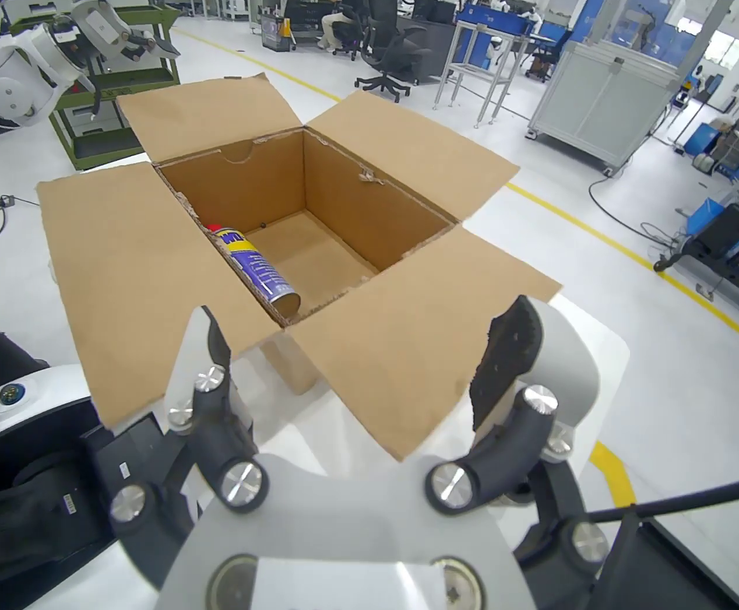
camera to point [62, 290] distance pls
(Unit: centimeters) 18.8cm
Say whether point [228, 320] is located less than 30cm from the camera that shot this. yes
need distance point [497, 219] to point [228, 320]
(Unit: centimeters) 190.6cm
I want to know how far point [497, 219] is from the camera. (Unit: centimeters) 177.3cm
